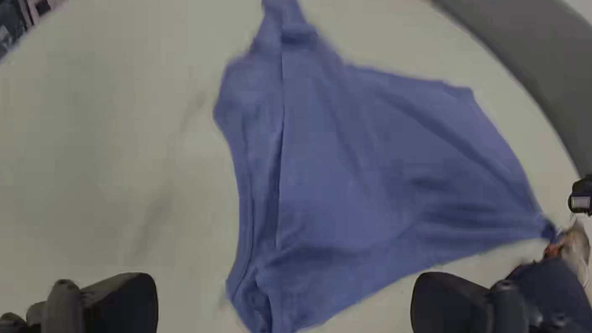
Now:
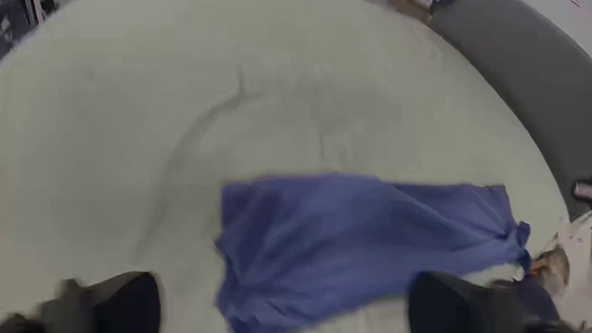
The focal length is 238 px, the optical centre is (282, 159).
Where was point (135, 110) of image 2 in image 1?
[130, 104]
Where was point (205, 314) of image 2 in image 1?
[214, 315]
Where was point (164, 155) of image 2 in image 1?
[161, 148]
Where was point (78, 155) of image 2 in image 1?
[74, 156]
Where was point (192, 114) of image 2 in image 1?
[190, 103]
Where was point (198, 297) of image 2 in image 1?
[204, 297]
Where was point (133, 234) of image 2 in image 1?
[133, 234]
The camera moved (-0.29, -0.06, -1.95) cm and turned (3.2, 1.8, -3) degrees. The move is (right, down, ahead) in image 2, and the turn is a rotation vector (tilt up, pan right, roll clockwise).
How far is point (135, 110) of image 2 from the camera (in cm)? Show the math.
Same point in image 1: (130, 104)
Lens distortion: too large to triangulate
Estimated depth ≈ 31.4 cm
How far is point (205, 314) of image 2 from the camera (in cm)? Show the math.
Same point in image 1: (214, 315)
Lens distortion: too large to triangulate
Estimated depth ≈ 18.9 cm
